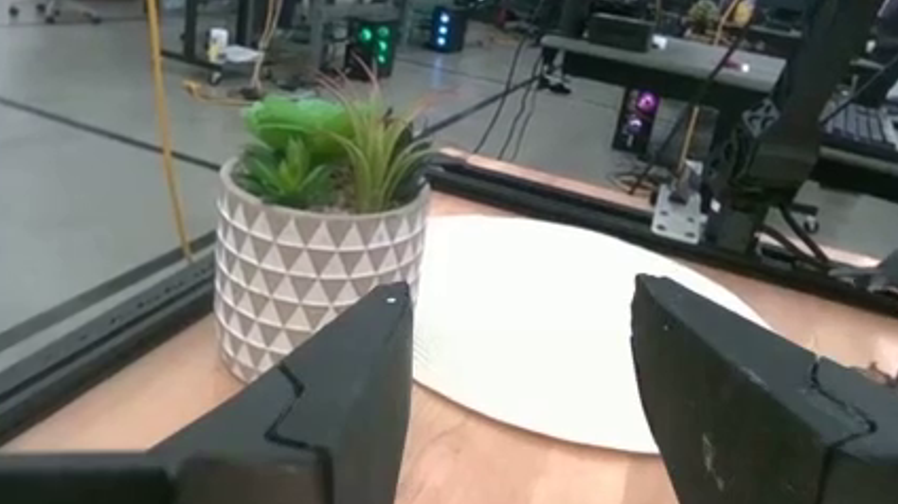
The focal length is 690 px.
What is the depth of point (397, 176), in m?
0.421
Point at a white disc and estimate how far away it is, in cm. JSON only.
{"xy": [528, 282], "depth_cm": 61.9}
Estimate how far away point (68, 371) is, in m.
0.390
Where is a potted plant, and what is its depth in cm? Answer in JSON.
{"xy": [322, 204], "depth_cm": 40.9}
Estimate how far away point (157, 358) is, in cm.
43.9
